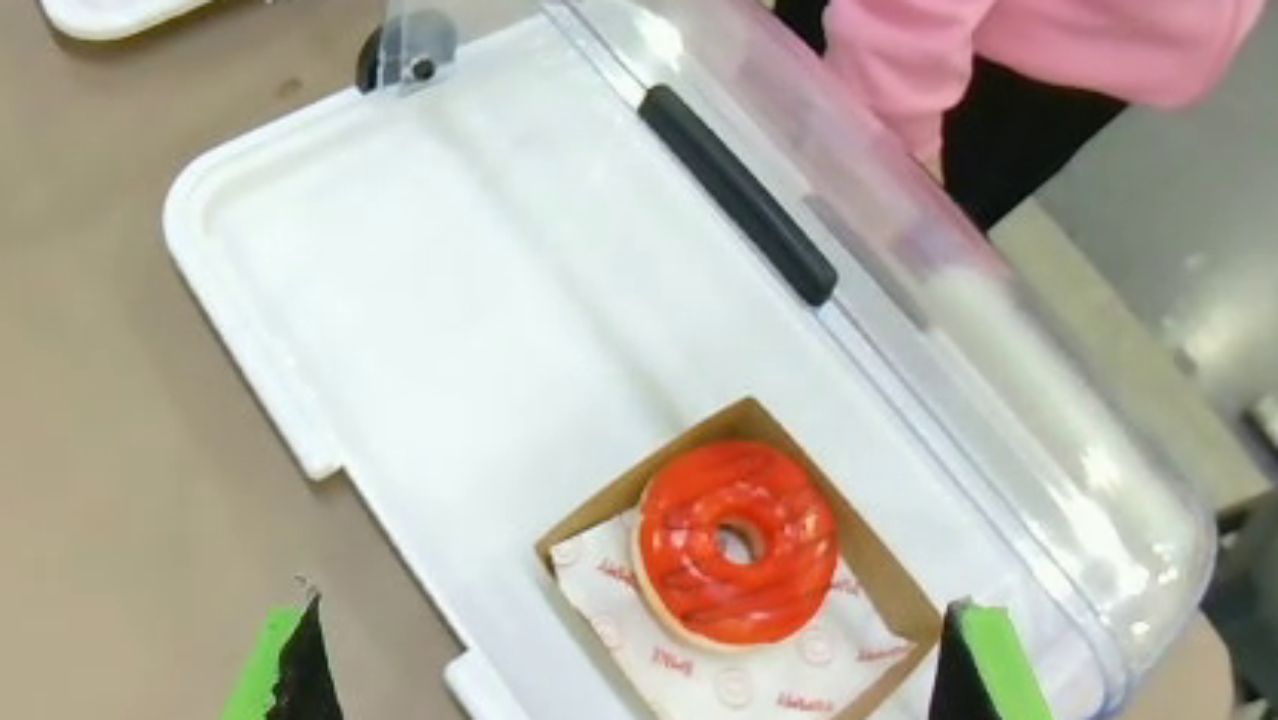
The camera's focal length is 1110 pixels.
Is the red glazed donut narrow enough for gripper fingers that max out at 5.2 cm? no
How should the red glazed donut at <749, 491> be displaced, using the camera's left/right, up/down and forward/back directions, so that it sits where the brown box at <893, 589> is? 6.8 cm to the right, 4.8 cm down, 0.6 cm forward
